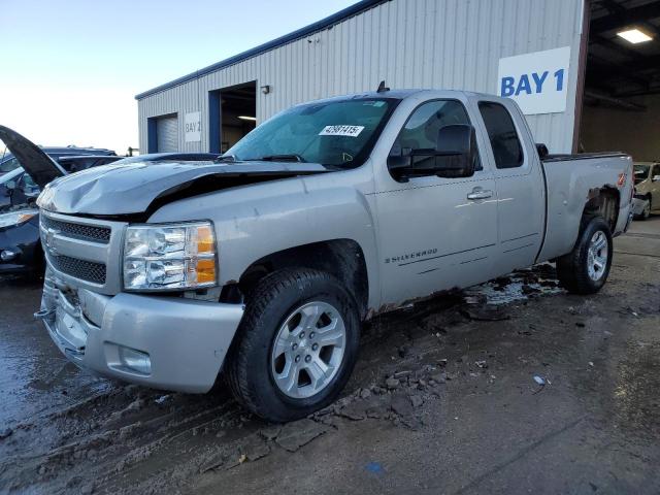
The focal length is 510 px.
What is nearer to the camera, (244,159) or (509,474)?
(509,474)

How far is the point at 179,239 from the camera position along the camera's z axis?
2.41 m

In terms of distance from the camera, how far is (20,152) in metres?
4.11

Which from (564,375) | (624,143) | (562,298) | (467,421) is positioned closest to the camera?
(467,421)

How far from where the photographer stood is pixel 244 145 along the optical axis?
424 cm

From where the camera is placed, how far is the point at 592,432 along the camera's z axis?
2842mm

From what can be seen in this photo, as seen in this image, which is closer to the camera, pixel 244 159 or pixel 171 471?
pixel 171 471

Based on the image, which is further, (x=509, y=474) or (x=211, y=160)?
(x=211, y=160)

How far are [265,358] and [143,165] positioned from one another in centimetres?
144

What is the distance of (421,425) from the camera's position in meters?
2.91

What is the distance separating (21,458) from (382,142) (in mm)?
2688

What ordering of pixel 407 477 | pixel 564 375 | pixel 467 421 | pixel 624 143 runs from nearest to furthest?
pixel 407 477 < pixel 467 421 < pixel 564 375 < pixel 624 143

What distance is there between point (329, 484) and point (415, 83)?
9940 mm

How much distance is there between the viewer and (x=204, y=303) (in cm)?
245

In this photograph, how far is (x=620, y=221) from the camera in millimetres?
6141

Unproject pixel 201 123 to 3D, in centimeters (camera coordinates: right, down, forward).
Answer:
(-480, -464, 1917)

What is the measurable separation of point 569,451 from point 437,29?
377 inches

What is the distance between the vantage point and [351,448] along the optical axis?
106 inches

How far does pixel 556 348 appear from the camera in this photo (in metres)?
4.13

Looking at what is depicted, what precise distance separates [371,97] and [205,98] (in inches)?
640

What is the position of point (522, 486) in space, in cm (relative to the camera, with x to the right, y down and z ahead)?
(89, 110, 237)

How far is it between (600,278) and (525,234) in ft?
6.49

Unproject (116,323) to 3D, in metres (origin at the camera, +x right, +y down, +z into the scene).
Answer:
(-1.00, 0.36, 2.41)
